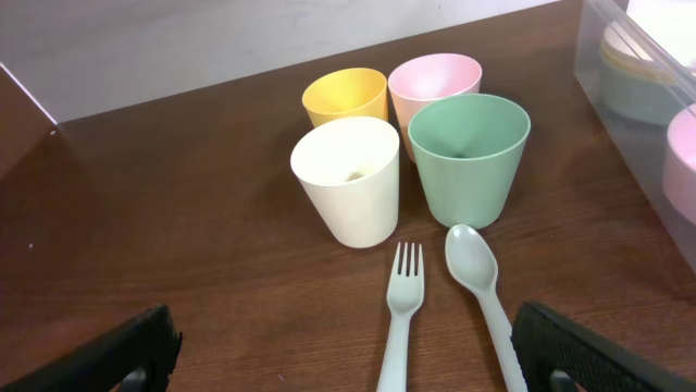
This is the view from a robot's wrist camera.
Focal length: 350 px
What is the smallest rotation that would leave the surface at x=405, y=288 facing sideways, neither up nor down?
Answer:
Around 88 degrees.
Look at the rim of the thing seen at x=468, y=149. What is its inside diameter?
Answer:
Around 71mm.
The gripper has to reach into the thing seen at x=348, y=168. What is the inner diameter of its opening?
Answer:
Around 70mm.
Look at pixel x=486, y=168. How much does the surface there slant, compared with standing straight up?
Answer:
Around 8 degrees.
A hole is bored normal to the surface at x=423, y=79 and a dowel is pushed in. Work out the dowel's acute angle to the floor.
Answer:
Around 9 degrees.
